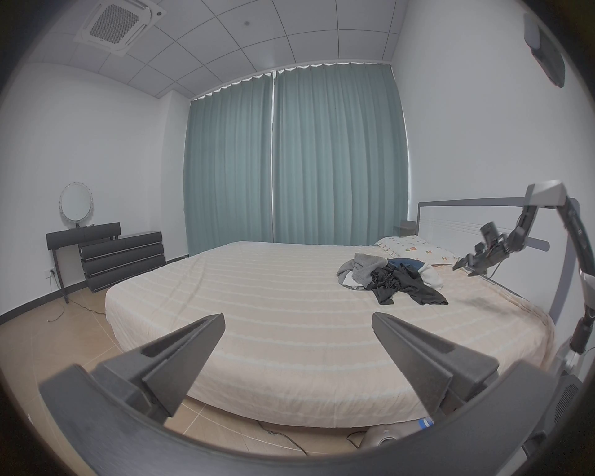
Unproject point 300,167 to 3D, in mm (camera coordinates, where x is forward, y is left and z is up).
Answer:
(1882, -38, 865)

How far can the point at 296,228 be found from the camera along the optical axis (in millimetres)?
2019

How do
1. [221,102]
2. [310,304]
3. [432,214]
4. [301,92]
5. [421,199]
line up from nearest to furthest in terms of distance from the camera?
[310,304] → [432,214] → [421,199] → [301,92] → [221,102]

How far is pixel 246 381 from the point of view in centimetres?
27.8

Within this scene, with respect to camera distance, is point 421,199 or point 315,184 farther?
point 315,184

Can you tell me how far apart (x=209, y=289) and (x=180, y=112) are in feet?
10.327

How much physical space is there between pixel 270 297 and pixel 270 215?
5.073 feet

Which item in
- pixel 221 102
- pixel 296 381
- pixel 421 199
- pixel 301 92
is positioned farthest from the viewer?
pixel 221 102

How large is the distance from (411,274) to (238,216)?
2089mm

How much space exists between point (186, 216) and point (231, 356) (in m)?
2.756

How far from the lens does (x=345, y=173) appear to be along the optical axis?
1782 mm

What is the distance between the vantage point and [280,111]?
180.2 cm

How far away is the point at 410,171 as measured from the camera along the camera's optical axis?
5.135ft

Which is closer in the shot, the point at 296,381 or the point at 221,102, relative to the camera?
the point at 296,381

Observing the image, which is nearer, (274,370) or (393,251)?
(274,370)

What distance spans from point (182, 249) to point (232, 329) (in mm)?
2631

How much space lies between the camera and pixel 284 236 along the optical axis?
206.8cm

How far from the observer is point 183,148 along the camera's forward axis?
2.164 m

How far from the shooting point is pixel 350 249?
4.752 feet

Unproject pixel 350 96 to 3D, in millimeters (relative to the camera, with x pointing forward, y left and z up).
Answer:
(1581, -688, 1816)

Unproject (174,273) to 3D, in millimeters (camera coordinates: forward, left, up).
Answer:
(792, 729, -212)

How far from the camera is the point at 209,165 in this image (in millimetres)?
2145

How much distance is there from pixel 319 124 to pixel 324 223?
125.0 centimetres
